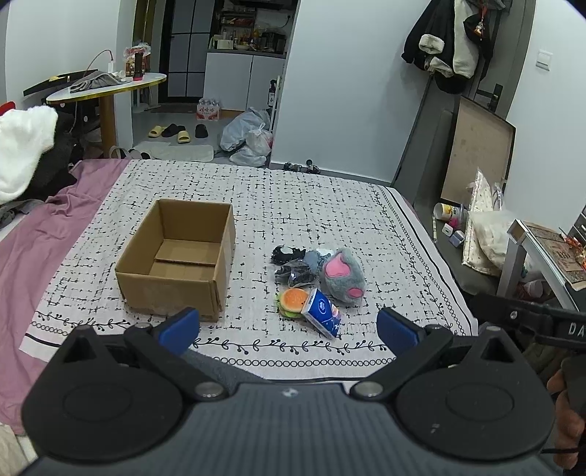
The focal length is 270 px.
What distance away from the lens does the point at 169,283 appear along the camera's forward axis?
341 millimetres

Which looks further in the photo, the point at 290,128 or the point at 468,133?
the point at 290,128

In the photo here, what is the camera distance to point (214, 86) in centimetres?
246.7

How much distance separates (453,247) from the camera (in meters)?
0.75

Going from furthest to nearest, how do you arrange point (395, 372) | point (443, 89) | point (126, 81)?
point (443, 89) → point (126, 81) → point (395, 372)

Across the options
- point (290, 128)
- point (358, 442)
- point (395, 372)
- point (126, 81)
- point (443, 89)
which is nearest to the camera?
point (358, 442)

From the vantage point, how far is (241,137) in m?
1.82

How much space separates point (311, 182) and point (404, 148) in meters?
1.28

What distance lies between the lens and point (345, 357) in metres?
0.41

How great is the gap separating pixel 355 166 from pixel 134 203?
62.43 inches

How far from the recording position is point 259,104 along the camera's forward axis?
8.582ft

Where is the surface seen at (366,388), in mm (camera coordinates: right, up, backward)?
(19, -36, -60)

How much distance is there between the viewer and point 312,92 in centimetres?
150.5

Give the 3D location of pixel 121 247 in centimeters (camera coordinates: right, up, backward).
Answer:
(-34.1, -0.6, -47.8)

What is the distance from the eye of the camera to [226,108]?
2.64 meters

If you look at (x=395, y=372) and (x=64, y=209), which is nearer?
(x=395, y=372)

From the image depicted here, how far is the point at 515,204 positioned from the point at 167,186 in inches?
49.80

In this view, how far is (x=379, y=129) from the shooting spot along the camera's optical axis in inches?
65.72

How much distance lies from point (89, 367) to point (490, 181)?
1248mm

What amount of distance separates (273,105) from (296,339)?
1.80m

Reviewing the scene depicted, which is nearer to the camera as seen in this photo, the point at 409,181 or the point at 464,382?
the point at 464,382

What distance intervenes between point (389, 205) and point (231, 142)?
55.52 inches

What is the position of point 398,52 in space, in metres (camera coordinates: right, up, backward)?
(0.684, 1.201, -1.291)
